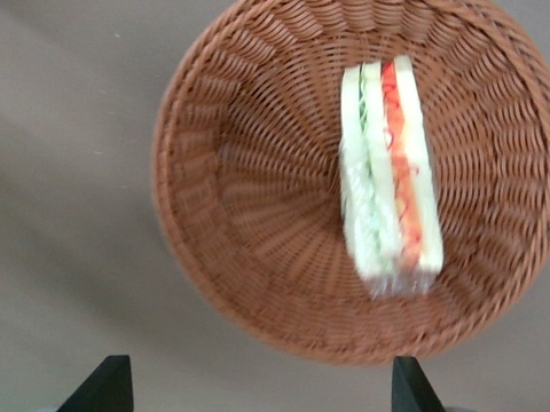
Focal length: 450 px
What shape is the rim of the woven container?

The rim is rounded, close to a circle.

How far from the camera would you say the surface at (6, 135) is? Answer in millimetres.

409 mm

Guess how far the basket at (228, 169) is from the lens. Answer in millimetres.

371 mm

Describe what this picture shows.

A wrapped sandwich with red and green filling lies in a brown woven basket on a grey surface, with two dark gripper fingers at the bottom edge.

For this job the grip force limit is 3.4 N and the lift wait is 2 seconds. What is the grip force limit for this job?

3.4 N

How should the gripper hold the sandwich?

Gently, without squashing it.

